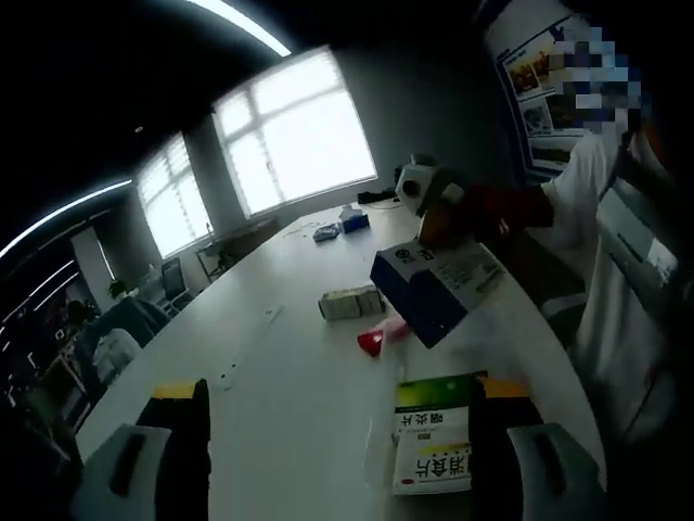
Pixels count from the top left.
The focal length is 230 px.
How far is the spot at <204, 250> beyond the spot at <460, 126> as seen from the camera?
Answer: 1.07 m.
Find the real distance, not the image one, between the spot at <415, 354> and the spot at <387, 409>.
Answer: 0.10 m.
Quick check: how far is the spot at <204, 250> from the spot at <393, 132>?
Answer: 2.87 m.
Depth check: which is nearer the camera, the spot at <393, 132> or the spot at <268, 254>?
Answer: The spot at <268, 254>.
Say the depth of the spot at <387, 409>.
Answer: 0.26 m.
What distance separates the spot at <460, 126> from the spot at <268, 254>?
Answer: 2.25 m.
